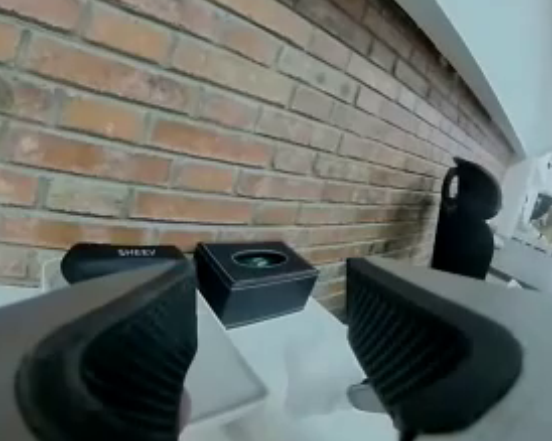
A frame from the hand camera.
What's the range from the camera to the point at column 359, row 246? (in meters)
0.934 m.

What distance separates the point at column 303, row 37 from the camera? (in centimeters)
46.5 cm.

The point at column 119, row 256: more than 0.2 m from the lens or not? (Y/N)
Y.

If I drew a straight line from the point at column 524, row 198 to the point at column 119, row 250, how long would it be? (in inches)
121.6 in.

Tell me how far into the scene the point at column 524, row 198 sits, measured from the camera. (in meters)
2.323 m.

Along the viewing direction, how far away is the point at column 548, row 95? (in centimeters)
194.9 cm.

